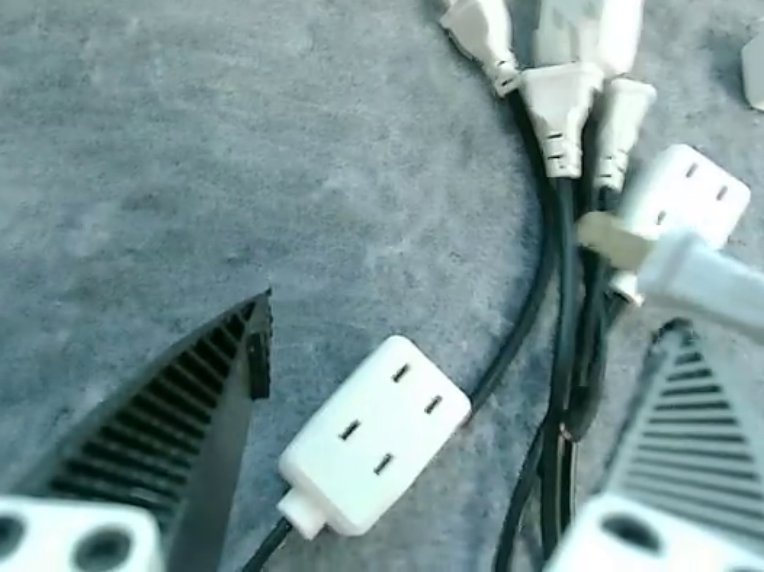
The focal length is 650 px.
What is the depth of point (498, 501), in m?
0.180
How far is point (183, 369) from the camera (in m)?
0.108
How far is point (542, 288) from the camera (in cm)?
20.2
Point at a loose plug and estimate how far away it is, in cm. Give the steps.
Location: (480, 13)
Edges: (448, 31), (511, 21)
Size in the image = sqrt((511 - 448)^2 + (31 - 21)^2) = 64 px
Real size: about 2.2 cm
Distance from the camera = focal length * real size / size in the image = 650 * 2.2 / 64 = 22.3 cm
